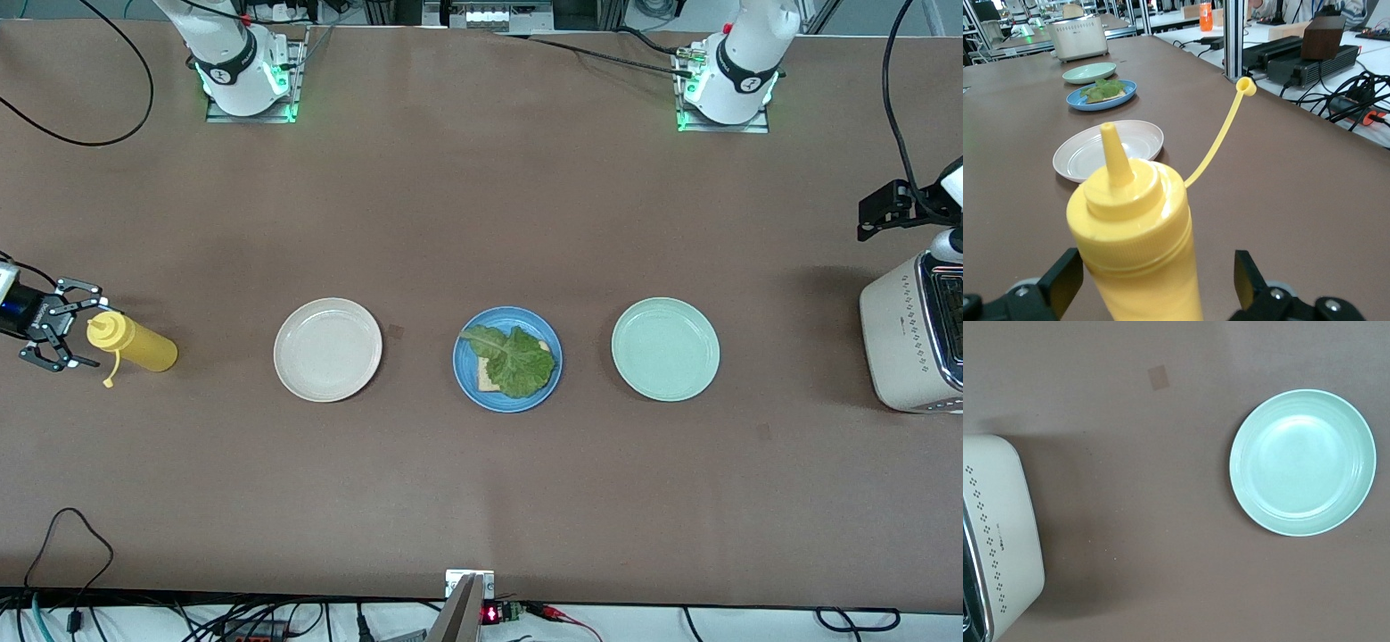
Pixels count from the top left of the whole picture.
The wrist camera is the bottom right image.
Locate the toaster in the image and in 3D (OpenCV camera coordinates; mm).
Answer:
(987, 534), at (-205, 59, 419)

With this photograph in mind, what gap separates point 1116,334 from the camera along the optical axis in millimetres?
536

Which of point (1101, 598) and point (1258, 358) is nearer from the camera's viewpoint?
point (1258, 358)

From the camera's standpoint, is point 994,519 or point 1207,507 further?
point 1207,507

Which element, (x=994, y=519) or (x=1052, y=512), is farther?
(x=1052, y=512)

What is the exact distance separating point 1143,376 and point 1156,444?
9.4 centimetres

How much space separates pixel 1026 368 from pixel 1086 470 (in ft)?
0.52

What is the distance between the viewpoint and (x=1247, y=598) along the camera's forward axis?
57.3cm

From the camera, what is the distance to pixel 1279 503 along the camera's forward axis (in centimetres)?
54.9

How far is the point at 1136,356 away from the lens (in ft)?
1.77

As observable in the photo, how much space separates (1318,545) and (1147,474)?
0.890 ft

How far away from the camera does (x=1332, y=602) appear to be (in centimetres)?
57.1

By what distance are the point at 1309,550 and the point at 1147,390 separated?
0.33 m

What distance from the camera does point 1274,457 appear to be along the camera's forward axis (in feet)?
1.78

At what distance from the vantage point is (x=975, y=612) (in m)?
0.40

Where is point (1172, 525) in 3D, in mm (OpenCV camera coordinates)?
(-6, 65, 563)

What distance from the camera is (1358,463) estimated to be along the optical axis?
538mm

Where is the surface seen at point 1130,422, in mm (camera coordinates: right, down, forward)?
(-63, -81, 549)
